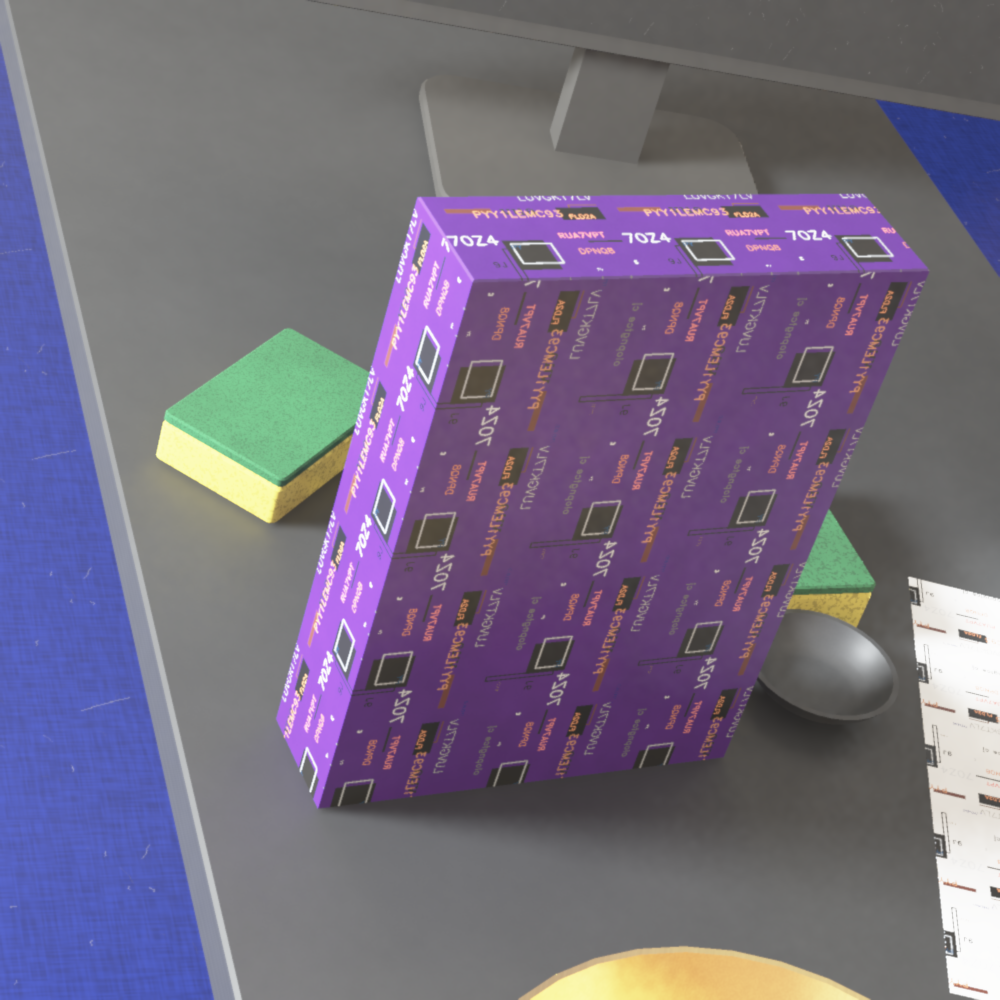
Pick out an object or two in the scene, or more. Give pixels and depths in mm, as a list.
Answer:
- box (586, 482): 1030 mm
- bowl (827, 670): 1261 mm

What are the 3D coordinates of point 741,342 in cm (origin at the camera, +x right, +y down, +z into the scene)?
(9.7, -6.4, 101.1)

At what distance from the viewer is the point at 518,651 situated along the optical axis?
3.554 feet

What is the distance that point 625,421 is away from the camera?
39.96 inches

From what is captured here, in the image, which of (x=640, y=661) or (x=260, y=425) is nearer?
(x=640, y=661)

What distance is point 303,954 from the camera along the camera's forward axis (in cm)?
103.3

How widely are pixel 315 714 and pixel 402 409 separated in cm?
16.9

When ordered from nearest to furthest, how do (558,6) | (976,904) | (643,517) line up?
1. (643,517)
2. (976,904)
3. (558,6)

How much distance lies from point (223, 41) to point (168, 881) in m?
0.634

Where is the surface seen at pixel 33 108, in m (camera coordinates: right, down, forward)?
(-0.279, -0.234, 1.498)

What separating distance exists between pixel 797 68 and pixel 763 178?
109 millimetres

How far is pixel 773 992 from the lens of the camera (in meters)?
1.034

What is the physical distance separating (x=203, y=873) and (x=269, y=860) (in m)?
0.029

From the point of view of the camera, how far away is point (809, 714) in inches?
47.64

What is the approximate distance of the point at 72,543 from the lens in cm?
213.8

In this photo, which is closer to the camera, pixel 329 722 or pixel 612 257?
pixel 612 257

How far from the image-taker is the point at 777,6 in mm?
1538

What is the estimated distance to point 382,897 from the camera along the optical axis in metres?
1.069
